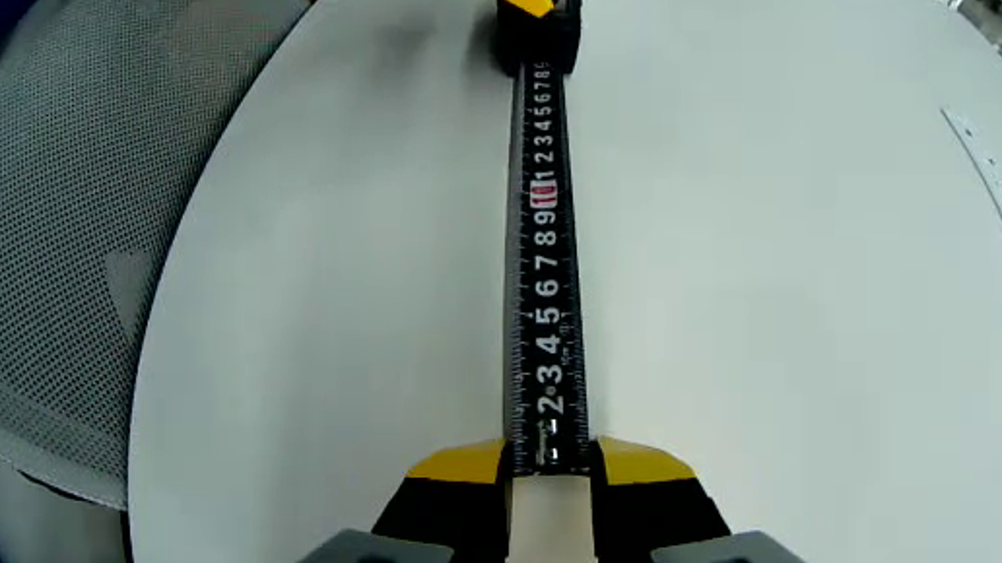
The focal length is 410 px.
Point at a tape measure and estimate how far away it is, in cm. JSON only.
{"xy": [548, 412], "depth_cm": 11.3}
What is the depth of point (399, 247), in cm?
16.6
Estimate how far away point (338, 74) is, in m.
0.233
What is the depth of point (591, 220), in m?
0.168
